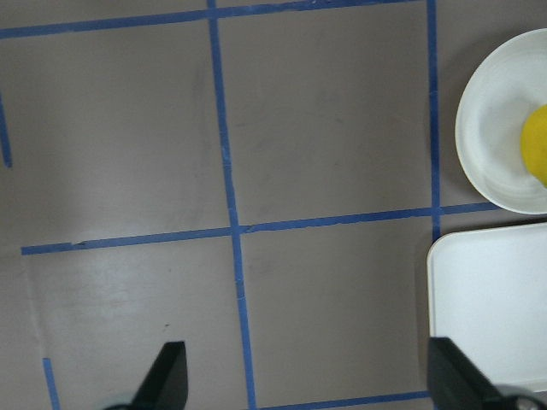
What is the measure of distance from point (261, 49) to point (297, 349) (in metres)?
0.358

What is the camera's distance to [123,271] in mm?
471

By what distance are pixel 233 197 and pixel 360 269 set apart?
0.572ft

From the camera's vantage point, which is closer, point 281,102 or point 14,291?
point 281,102

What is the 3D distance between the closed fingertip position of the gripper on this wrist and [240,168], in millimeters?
314

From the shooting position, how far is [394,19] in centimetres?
43.0

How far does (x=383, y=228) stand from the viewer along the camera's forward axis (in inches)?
18.54

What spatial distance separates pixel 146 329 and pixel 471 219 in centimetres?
41.3

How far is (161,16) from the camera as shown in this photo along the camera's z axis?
0.423m

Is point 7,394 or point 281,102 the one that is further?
point 7,394

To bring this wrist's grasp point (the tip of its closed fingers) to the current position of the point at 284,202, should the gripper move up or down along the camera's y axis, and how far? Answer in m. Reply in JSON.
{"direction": "up", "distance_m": 0.060}

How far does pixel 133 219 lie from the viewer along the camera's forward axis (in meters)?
0.460

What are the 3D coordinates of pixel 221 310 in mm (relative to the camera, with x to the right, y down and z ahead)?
(-65, 128, 483)

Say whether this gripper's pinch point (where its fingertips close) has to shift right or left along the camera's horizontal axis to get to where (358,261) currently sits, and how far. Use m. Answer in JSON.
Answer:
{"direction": "right", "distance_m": 0.088}

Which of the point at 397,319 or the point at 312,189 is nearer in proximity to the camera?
the point at 312,189

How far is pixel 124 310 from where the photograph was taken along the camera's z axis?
1.572 ft

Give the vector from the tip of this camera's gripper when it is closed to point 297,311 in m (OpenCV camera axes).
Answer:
(0.016, 0.072, 0.326)

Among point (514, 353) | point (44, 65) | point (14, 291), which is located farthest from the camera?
point (514, 353)

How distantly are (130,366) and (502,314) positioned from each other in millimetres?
467

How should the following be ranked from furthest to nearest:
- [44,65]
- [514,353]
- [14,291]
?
[514,353]
[14,291]
[44,65]

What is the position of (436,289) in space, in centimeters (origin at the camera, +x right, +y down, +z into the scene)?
(19.6, 10.2, 48.4)

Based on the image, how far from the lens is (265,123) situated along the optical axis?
446 mm

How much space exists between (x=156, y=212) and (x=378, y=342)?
0.314 m

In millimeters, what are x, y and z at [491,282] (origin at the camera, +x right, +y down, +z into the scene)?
(263, 94, 484)

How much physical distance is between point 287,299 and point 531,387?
341 mm

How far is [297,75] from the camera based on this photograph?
17.22 inches

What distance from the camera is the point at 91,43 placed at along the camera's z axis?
1.395 feet
